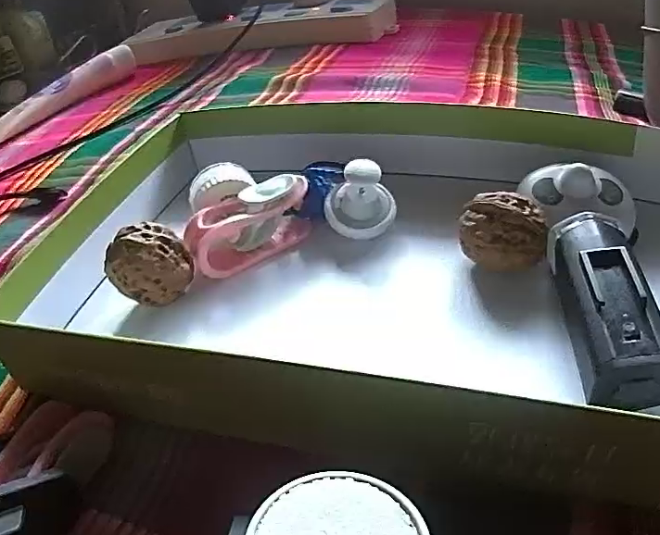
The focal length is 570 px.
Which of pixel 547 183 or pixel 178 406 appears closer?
pixel 178 406

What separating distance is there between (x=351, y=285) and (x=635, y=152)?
128 millimetres

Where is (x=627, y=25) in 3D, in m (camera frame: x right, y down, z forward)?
(0.278, -0.249, 0.464)

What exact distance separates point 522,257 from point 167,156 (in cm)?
16.4

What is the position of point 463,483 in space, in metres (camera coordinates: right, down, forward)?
(0.033, 0.051, 0.128)

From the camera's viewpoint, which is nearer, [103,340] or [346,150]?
[103,340]

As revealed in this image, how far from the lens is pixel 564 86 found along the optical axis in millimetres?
329

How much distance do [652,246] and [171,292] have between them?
17.6 cm

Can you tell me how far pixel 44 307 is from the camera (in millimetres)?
188

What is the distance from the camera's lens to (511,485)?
12.4 cm

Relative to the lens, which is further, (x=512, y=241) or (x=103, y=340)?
(x=512, y=241)

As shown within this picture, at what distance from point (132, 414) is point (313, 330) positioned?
6.2 centimetres

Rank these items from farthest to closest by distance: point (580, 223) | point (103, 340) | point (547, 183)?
point (547, 183) → point (580, 223) → point (103, 340)

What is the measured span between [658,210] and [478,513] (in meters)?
0.157

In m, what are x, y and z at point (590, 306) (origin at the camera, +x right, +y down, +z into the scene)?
(0.072, 0.008, 0.146)

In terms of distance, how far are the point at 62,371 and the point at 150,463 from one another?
39 mm

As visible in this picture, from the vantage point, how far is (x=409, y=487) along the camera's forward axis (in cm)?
13.0

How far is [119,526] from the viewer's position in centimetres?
13.4

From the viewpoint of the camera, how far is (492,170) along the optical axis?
0.760 feet

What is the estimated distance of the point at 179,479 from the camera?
0.143m

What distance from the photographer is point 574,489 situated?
11.8cm

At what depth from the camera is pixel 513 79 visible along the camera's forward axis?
34.3cm

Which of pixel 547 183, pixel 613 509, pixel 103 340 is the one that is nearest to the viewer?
pixel 613 509
